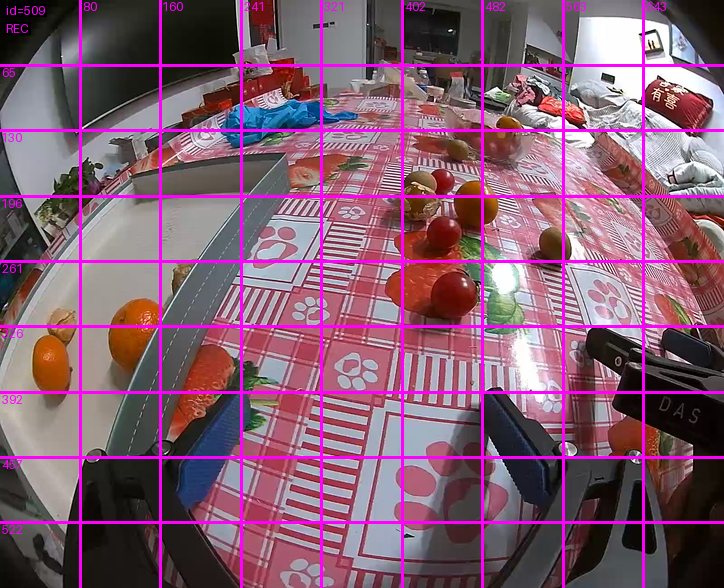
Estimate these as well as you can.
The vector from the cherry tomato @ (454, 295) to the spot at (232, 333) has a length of 4.5 inches.
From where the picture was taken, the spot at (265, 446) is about 4.0 inches away.
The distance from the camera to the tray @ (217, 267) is 5.3 inches.
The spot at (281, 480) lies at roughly 3.6 inches from the camera.
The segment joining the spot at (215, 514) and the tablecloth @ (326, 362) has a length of 3.4 inches.
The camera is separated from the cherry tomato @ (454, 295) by 5.1 inches.
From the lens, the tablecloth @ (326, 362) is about 4.9 inches away.
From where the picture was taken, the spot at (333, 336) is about 5.3 inches away.
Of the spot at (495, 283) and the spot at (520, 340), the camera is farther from the spot at (495, 283).
